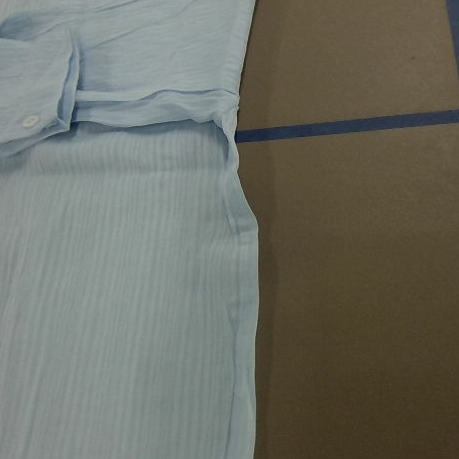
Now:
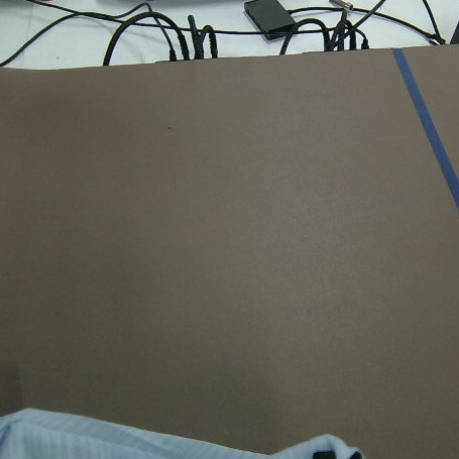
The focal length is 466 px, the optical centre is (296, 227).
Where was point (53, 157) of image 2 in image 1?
out of view
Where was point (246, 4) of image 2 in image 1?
out of view
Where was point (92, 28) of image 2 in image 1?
out of view
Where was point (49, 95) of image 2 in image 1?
out of view
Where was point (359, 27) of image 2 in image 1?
out of view
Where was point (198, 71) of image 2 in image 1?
out of view
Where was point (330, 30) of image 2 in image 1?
out of view
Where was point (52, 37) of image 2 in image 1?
out of view
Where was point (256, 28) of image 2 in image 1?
out of view
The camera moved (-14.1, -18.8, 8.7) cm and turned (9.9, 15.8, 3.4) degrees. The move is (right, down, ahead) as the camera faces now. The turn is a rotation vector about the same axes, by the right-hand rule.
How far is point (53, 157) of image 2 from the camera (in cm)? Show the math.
Match in image 1: out of view, so can't triangulate
Depth by eye ≈ 35.1 cm
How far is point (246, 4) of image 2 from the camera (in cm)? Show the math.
Match in image 1: out of view, so can't triangulate
Depth by eye ≈ 63.0 cm
